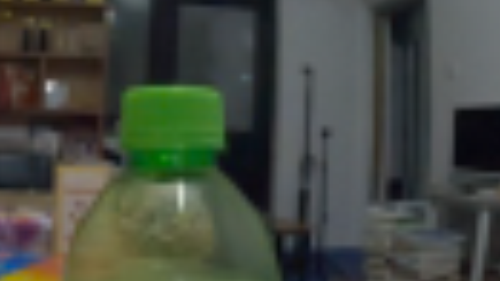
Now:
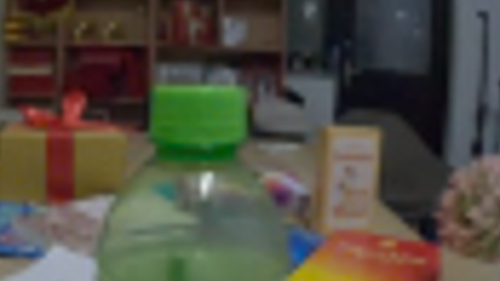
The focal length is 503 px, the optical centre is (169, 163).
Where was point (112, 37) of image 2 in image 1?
out of view
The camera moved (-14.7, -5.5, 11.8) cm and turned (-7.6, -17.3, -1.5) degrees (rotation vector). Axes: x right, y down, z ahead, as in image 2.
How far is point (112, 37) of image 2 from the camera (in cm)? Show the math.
Same point in image 1: out of view, so can't triangulate
Depth by eye ≈ 316.6 cm
